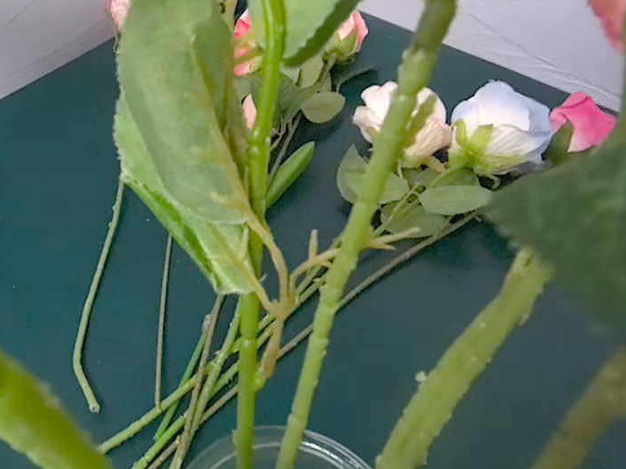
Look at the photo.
1. Point (x=511, y=98) is it farther from camera than point (x=177, y=467)? (Y/N)
Y
2. Which sits closer to the camera, point (x=153, y=430) or point (x=51, y=78), in this frame?
Point (x=153, y=430)
3. Could you tell me how far apart point (x=511, y=98) and point (x=41, y=88) really are, in centimetres?
48.8 cm
4. Could you estimate how far point (x=451, y=199) is from the camera, in centimetres?
53.4 cm
5. Distance of point (x=177, y=467) relative to point (x=451, y=199), in centimetres?
29.3 cm
